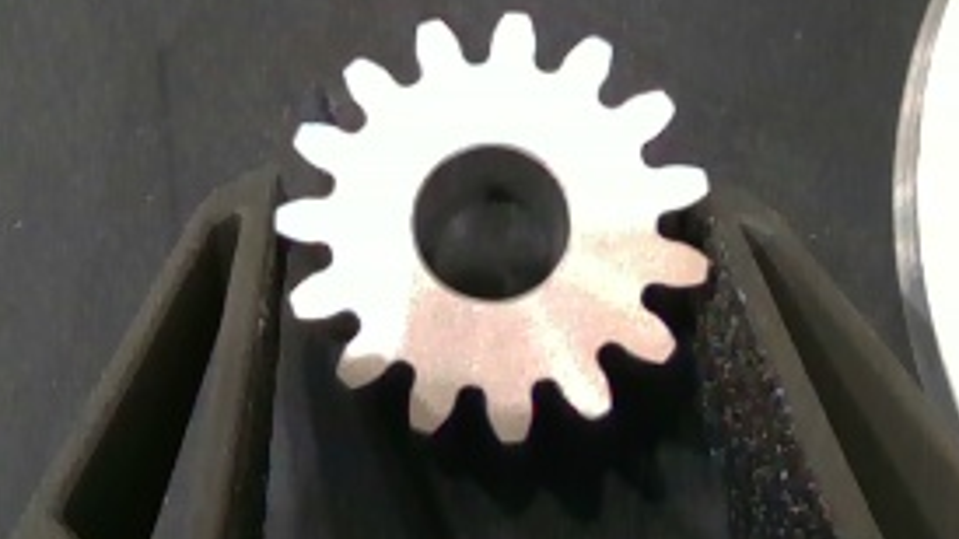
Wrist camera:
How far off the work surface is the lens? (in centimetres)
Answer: 13.6 centimeters.
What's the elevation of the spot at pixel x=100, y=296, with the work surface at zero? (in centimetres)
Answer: 0.0 centimeters.
